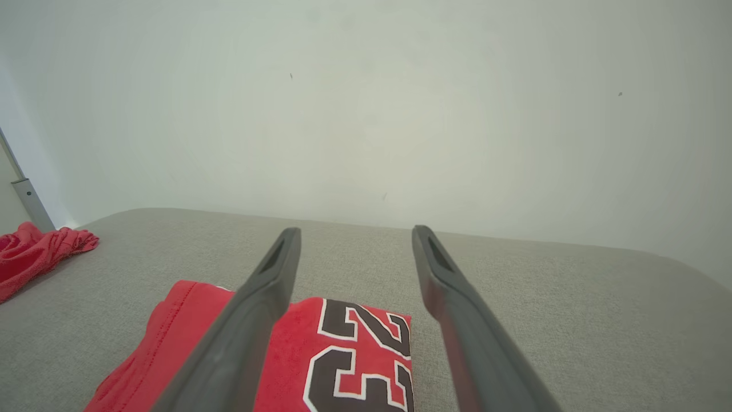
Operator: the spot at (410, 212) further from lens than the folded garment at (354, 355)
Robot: Yes
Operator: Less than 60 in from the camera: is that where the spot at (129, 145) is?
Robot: Yes
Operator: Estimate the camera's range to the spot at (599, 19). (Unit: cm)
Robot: Close to 38.5 cm.
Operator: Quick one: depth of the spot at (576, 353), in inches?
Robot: Depth: 9.1 in.
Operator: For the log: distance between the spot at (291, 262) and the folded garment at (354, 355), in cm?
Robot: They're about 12.1 cm apart.
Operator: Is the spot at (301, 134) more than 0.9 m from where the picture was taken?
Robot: No
